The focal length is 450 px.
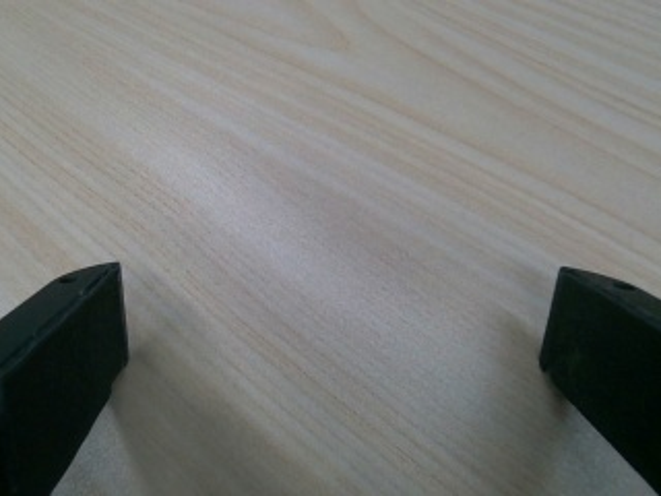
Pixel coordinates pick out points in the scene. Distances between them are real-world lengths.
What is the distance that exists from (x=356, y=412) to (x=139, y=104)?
4.11 inches

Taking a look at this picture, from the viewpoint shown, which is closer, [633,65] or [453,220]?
[453,220]

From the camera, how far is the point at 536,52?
0.494ft

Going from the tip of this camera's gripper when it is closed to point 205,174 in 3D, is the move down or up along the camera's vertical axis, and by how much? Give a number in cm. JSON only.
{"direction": "up", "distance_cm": 2.6}

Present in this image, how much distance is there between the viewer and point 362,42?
147 mm

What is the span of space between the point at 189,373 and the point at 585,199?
0.358 ft

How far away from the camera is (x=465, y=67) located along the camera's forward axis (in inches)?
5.71

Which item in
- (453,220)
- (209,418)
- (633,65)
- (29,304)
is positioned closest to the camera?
(29,304)

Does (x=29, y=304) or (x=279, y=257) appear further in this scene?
(x=279, y=257)

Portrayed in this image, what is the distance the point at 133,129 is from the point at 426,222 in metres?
0.085

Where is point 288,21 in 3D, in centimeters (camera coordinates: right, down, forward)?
(-1.4, -7.6, 15.0)

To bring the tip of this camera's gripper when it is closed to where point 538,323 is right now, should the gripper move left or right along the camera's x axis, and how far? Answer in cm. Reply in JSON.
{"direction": "right", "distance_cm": 4.9}

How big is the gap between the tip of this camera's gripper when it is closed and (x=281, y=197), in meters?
0.023

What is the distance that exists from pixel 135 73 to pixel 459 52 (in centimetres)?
10.3

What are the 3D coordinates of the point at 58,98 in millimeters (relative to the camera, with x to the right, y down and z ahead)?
(-81, -45, 127)

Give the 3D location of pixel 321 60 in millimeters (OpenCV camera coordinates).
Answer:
(-3, -59, 142)

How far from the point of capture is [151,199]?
11.3 centimetres

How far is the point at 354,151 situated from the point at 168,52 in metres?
0.070

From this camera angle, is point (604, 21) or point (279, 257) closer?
point (279, 257)

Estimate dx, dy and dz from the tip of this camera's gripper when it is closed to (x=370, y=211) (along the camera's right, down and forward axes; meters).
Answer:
(0.012, -0.016, 0.004)

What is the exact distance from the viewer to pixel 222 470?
0.087 meters

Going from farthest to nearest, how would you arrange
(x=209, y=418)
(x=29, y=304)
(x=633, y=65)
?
(x=633, y=65) > (x=209, y=418) > (x=29, y=304)

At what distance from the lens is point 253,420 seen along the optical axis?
9.1cm

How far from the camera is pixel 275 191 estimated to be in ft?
0.386

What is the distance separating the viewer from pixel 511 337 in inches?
4.12

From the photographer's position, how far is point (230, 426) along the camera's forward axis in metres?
0.090
